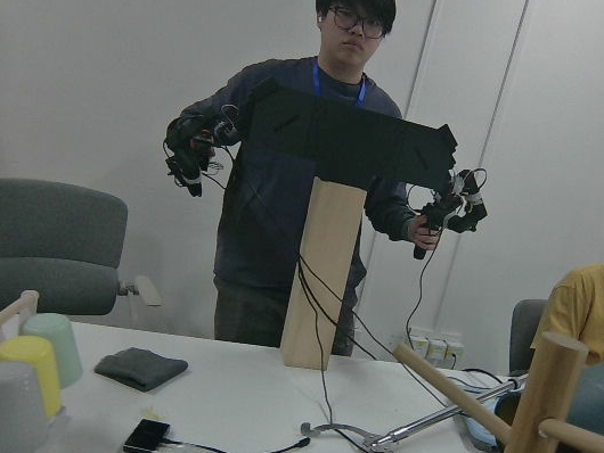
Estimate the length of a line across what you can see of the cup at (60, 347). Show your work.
Actual size ~ 10.0 cm
Endpoints: (36, 314), (81, 375)
Size in the image = sqrt((81 - 36)**2 + (375 - 314)**2) = 76 px
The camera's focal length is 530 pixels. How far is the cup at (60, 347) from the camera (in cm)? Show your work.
Distance = focal length * actual size / size in the image = 530 * 10.0 / 76 = 69.7 cm
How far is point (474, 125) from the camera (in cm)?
254.1
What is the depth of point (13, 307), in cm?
68.0
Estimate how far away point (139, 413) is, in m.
0.83
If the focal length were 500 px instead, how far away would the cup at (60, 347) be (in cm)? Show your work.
Distance = focal length * actual size / size in the image = 500 * 10.0 / 76 = 65.8 cm
